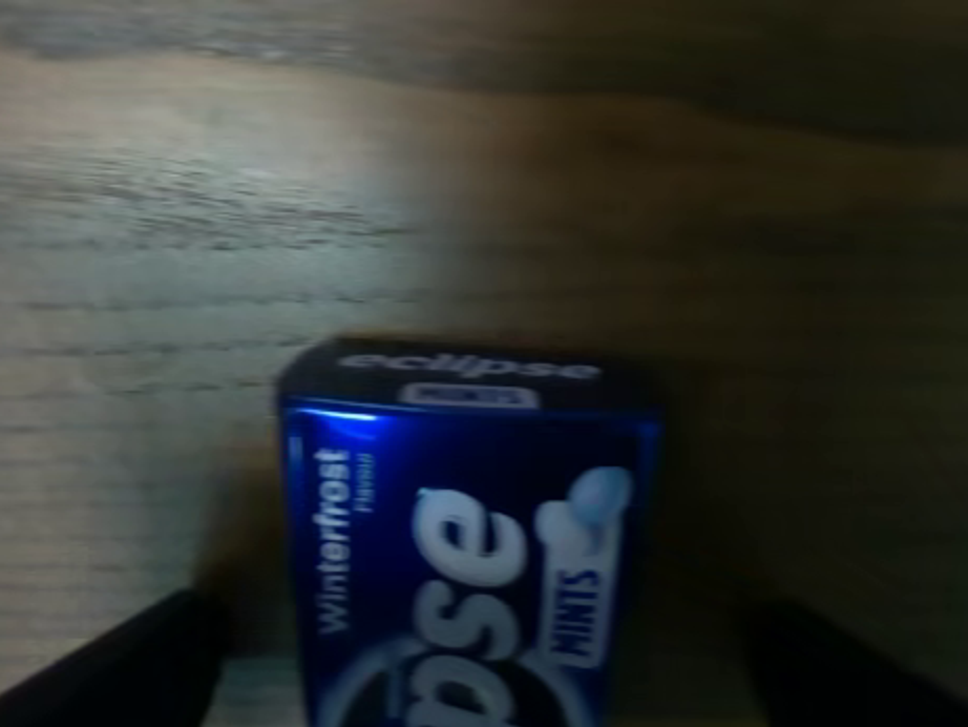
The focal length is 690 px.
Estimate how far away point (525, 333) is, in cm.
8.7
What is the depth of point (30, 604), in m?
0.096
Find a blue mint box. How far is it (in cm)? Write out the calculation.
Position in the image: (471, 450)
Opposite edges: (292, 547), (633, 547)
Apparent size = 633 - 292 = 341 px
Real size ≈ 3.5 cm
Distance from the camera = focal length × real size / apparent size = 690 × 3.5 / 341 = 7.1 cm
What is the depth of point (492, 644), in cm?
7.3
